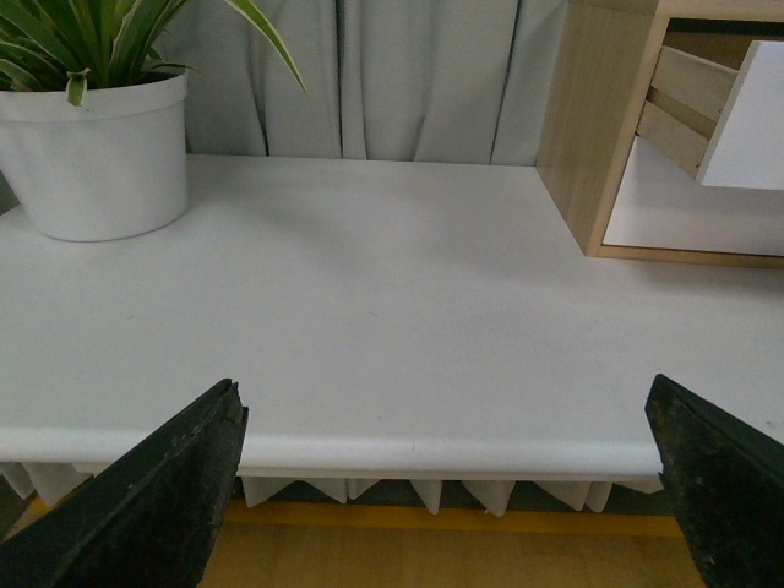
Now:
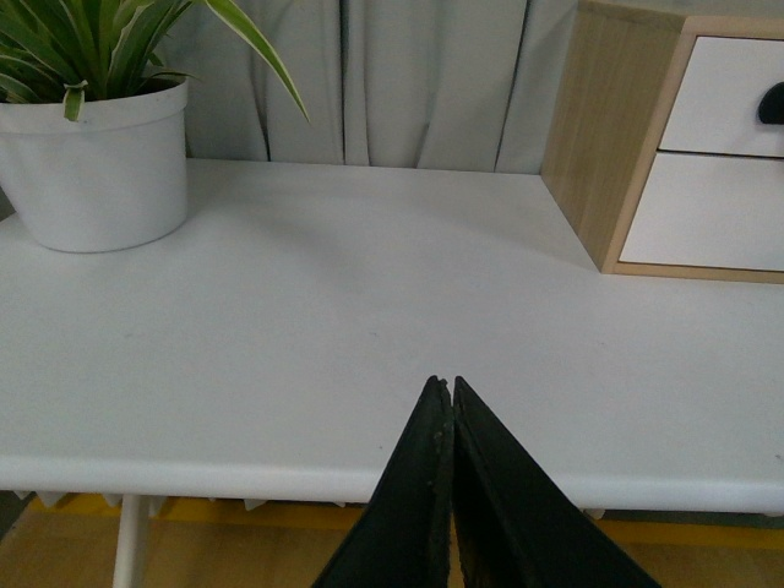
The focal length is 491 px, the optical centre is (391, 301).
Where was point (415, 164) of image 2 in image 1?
[412, 158]
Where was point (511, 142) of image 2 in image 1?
[505, 134]
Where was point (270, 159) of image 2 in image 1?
[268, 154]
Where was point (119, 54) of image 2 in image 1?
[120, 43]
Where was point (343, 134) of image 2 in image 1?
[340, 128]
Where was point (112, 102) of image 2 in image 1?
[113, 90]
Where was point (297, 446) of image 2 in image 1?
[297, 417]
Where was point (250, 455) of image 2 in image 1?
[252, 425]
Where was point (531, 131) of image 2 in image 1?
[524, 123]
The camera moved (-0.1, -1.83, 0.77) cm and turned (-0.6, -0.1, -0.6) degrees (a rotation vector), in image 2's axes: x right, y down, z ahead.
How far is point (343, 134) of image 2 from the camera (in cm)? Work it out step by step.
In image 1: (340, 128)
Lens distortion: small
With the camera's turn undone = (340, 128) rotated by (0.6, 0.1, 0.6) degrees = (343, 122)
Shift in y = 122 − 134 = -12 px
Pixels from centre = 122 − 301 = -179 px
Depth = (focal length × move down − pixels from centre × move ahead) ÷ shift = (491 × (-1.83) − (-179) × 0.77) ÷ (-12) = (-898.53 − (-137.83)) ÷ (-12) = -760.7 ÷ (-12) = 63.4 cm
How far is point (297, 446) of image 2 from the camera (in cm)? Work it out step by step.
In image 1: (297, 417)
Lens distortion: small
With the camera's turn undone = (297, 417) rotated by (0.6, 0.1, 0.6) degrees = (297, 411)
Shift in y = 411 − 446 = -35 px
Pixels from centre = 411 − 301 = 110 px
Depth = (focal length × move down − pixels from centre × move ahead) ÷ shift = (491 × (-1.83) − 110 × 0.77) ÷ (-35) = (-898.53 − 84.7) ÷ (-35) = -983.23 ÷ (-35) = 28.1 cm
